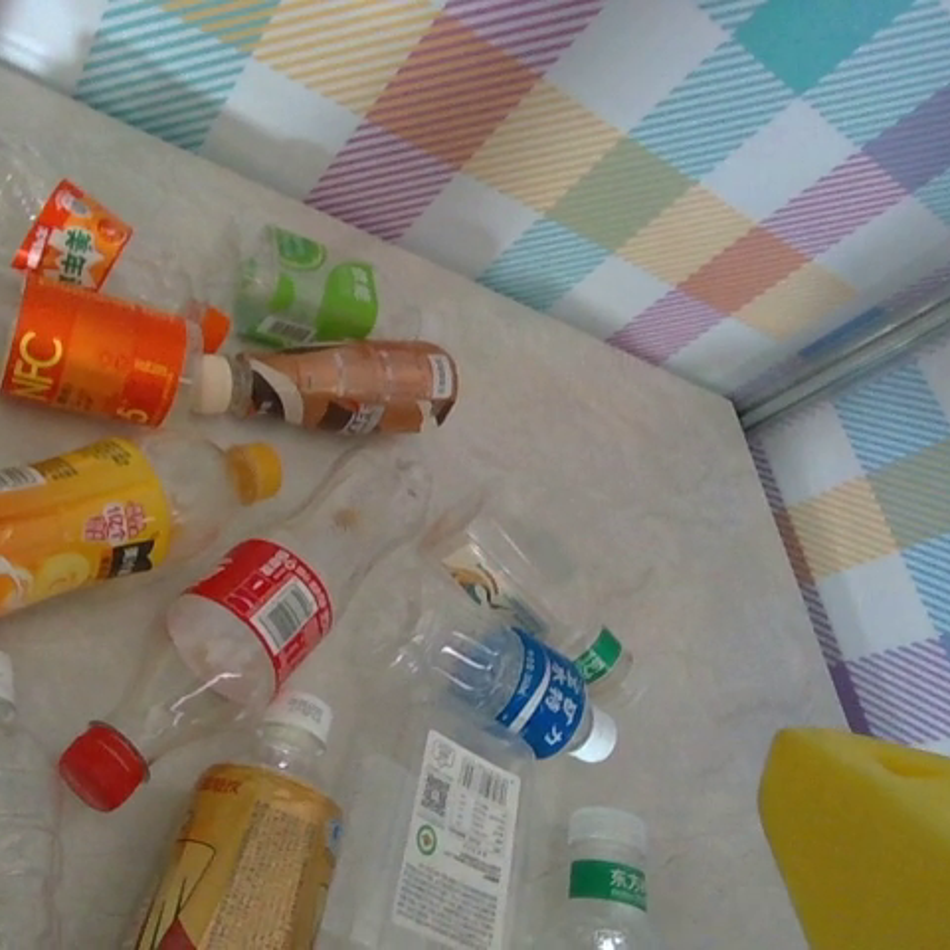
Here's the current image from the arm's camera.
[request] Which way should I push the white label at pixel (454,842) to get it farther from the gold-labelled bottle at pixel (240,871): left or right, from the camera's view?
A: left
B: right
[reply] B
[request] Suppose the gold-labelled bottle at pixel (240,871) is slid to the left in the camera's view while the gripper stays still. Relative to the gripper, is the gold-labelled bottle at pixel (240,871) moving toward it or away from it?
A: away from it
B: toward it
[reply] A
